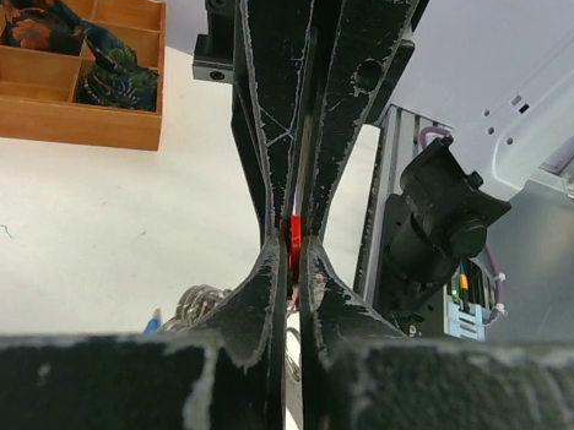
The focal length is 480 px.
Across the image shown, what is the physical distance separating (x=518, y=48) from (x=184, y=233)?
509mm

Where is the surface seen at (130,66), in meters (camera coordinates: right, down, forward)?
(-0.165, -0.157, 0.500)

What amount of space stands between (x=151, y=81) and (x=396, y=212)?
0.307 meters

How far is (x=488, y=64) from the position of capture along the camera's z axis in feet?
2.142

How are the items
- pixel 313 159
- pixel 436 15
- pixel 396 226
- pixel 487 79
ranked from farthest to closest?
pixel 487 79 → pixel 436 15 → pixel 396 226 → pixel 313 159

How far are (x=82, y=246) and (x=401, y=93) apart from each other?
504 millimetres

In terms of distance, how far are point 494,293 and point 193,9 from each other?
55.7 centimetres

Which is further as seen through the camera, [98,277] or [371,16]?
[98,277]

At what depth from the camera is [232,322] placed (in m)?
0.084

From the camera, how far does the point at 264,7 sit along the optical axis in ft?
0.390

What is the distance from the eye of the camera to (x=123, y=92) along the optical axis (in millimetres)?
491

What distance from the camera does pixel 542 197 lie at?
0.669 m

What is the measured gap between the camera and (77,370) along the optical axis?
33mm

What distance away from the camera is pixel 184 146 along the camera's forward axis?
21.42 inches

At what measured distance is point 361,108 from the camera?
0.451ft

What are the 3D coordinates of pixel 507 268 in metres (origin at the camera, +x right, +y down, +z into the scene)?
(0.255, 0.062, 0.549)

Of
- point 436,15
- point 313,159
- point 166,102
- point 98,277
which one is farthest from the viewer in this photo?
point 436,15

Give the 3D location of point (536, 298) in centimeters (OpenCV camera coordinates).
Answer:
(28.0, 9.3, 53.1)

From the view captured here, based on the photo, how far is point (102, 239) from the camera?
436mm

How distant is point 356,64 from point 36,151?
44.3cm

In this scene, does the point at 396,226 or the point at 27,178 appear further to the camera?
the point at 396,226

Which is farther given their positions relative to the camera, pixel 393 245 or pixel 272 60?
pixel 393 245

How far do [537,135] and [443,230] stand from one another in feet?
0.350
